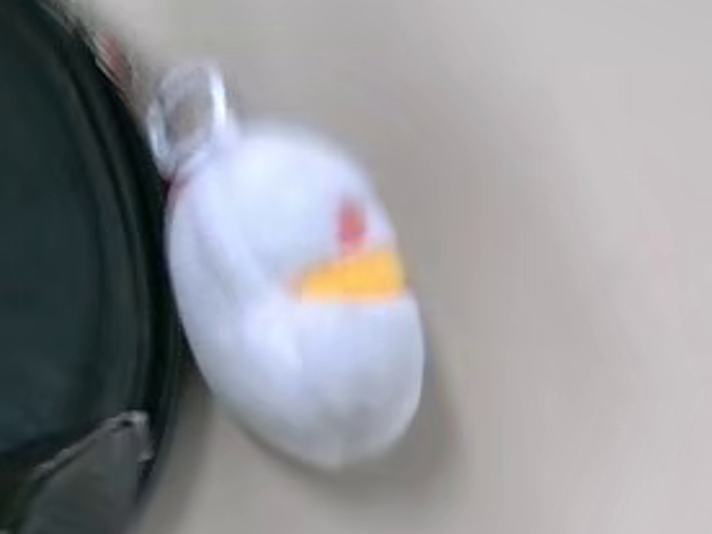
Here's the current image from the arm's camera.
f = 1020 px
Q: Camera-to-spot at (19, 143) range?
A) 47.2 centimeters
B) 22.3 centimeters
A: B
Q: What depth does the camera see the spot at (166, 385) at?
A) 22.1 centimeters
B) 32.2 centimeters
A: A
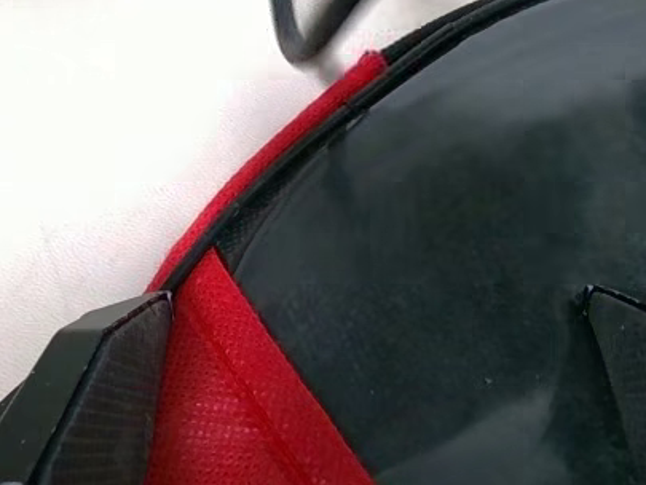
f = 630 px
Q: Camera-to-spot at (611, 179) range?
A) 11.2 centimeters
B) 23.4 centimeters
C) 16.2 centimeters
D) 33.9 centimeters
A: A
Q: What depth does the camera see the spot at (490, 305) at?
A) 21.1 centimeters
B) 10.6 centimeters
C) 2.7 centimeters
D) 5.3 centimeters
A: B
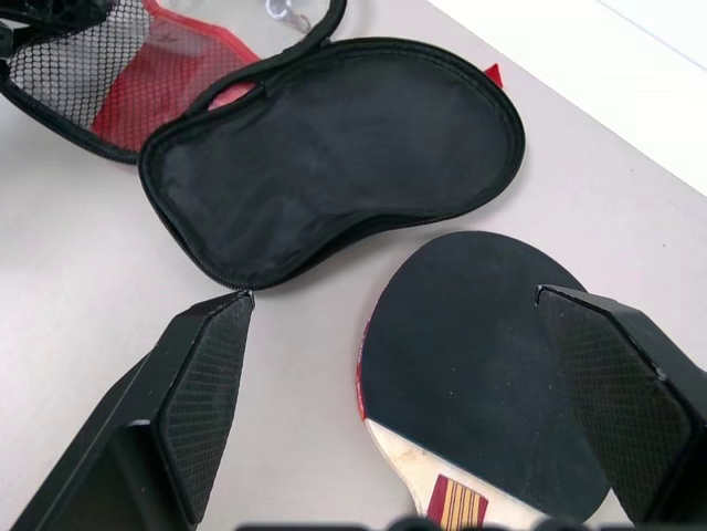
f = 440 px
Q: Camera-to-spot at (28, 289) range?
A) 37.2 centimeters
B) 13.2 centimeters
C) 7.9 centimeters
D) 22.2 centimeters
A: D
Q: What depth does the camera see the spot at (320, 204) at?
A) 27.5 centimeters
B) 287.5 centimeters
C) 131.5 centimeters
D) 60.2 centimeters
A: A
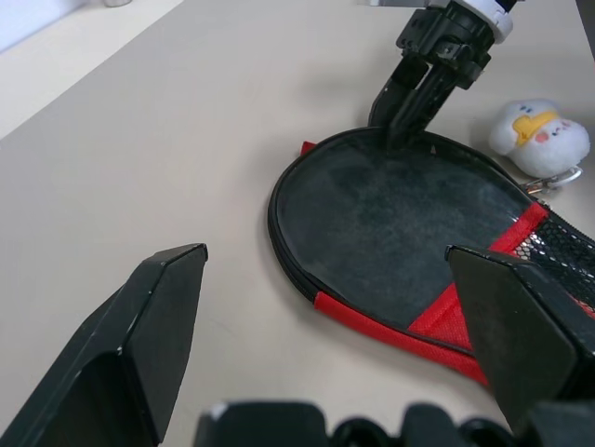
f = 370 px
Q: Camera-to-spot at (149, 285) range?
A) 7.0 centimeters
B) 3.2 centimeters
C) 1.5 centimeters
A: A
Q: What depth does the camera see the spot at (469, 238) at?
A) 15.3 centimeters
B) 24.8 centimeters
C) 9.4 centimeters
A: B
